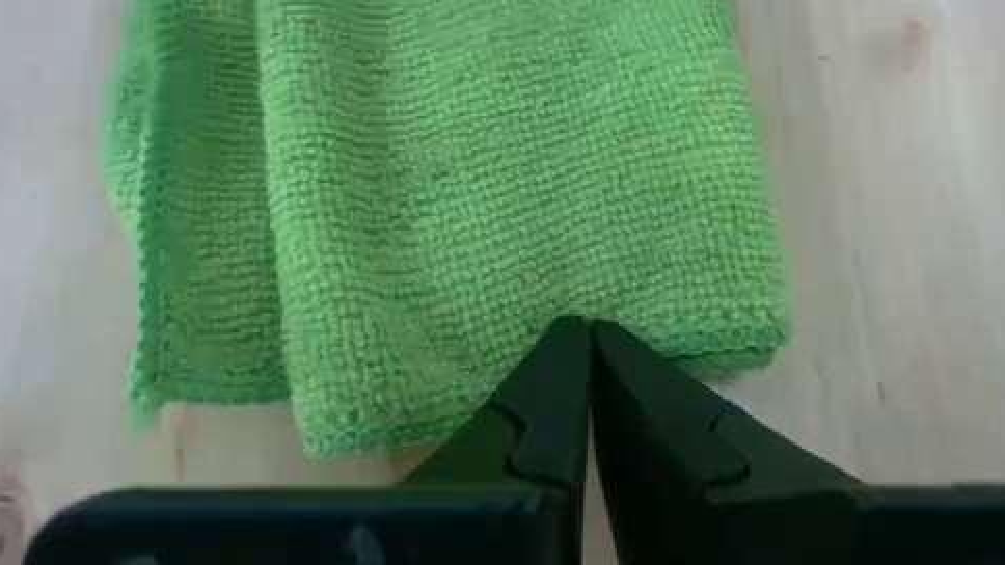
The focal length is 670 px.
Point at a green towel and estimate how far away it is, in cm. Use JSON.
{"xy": [432, 144], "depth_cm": 11.5}
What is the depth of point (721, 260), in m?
0.105
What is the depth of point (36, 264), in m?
0.116
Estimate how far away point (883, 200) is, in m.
0.121
